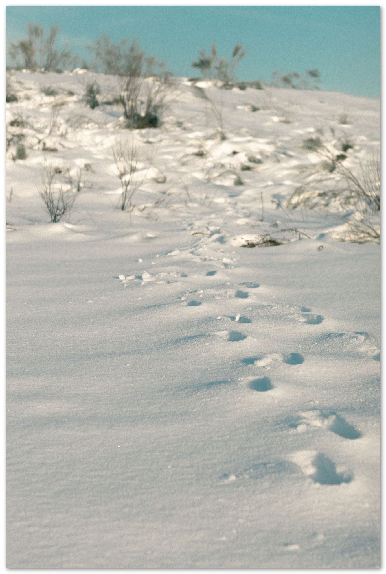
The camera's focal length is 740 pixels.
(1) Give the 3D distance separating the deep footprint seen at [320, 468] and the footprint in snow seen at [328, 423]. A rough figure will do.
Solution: That's roughly 0.3 m.
